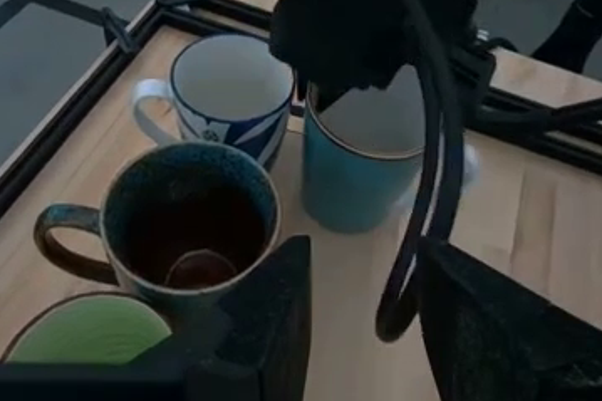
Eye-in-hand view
If the pale handle at (153,89) were slid to the green mug at (96,328), which way would it move in the image, down or up?
Down
The pale handle at (153,89) is the destination. Which way should the blue mug at (364,133) be pushed: left or right?
Left
When the blue mug at (364,133) is moved to the green mug at (96,328), does it go right or left in the photo?
Left
